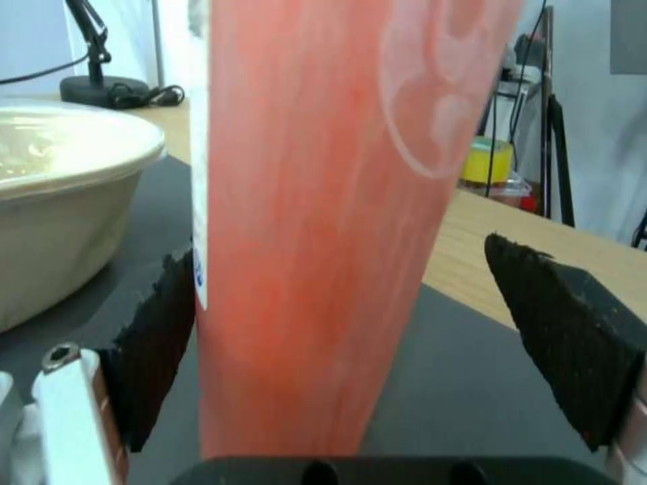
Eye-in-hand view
Query: Say the depth of pixel x=251, y=239. Use inches.
Result: 2.9in
Query: Say the depth of pixel x=77, y=320. Use inches.
Result: 7.1in
Query: Say the depth of pixel x=618, y=131. Use inches.
Result: 75.8in
Query: Say the depth of pixel x=583, y=98. Use inches.
Result: 77.6in
